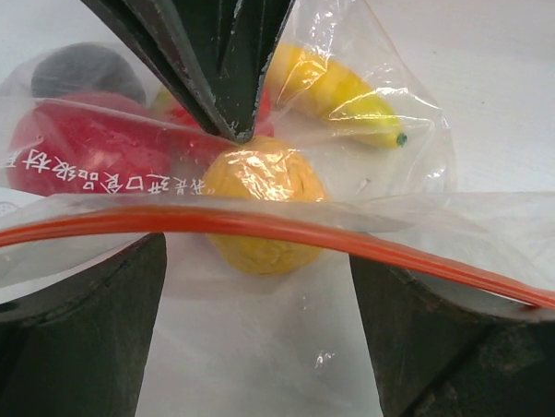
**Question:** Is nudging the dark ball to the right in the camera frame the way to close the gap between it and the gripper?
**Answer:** Yes.

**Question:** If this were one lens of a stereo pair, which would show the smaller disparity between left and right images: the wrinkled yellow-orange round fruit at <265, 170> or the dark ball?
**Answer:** The dark ball.

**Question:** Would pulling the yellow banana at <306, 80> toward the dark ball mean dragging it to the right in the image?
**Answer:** No.

